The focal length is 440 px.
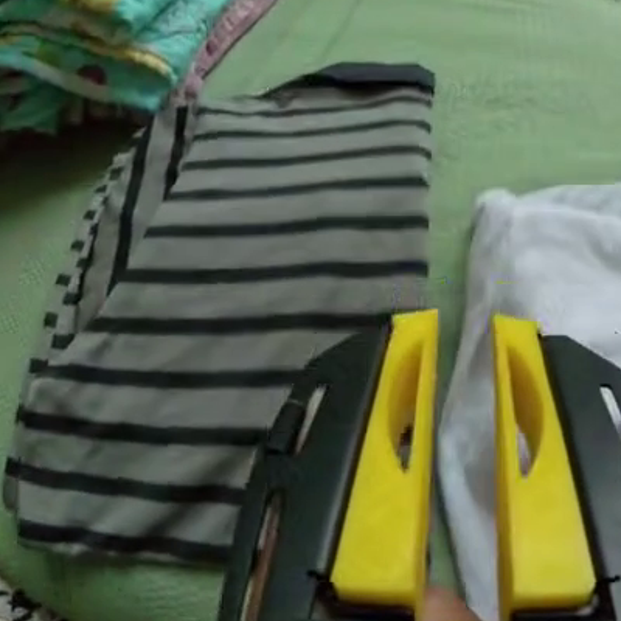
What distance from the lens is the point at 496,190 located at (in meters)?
0.341

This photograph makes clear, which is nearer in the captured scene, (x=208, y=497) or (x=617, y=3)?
(x=208, y=497)

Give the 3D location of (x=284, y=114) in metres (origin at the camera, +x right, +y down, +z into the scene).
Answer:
(-0.035, -0.191, 0.423)

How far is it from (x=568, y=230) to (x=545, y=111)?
18.0 cm

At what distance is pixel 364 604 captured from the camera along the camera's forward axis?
0.062 m

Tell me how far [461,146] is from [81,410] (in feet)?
1.258

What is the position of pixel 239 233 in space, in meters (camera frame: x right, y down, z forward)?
(-0.057, -0.059, 0.350)

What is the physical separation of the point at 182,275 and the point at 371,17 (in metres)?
0.478

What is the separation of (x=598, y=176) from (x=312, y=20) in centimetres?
48.0

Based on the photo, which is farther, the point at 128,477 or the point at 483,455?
the point at 128,477

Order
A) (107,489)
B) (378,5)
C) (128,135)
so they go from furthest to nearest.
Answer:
(378,5) > (128,135) > (107,489)

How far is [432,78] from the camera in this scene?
417mm

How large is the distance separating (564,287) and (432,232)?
4.41 inches

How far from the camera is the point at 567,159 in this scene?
34.5 cm

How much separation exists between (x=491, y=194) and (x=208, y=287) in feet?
0.742

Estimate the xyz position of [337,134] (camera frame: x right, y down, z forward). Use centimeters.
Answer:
(1.7, -15.8, 38.7)

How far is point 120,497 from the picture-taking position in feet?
0.955

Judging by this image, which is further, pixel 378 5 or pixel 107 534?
pixel 378 5

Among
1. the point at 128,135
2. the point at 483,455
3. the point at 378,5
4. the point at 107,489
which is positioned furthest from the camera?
the point at 378,5

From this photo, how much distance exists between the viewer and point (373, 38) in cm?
52.8

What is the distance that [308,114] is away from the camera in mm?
416

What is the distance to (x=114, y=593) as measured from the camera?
281mm

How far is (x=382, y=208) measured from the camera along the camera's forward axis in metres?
0.328
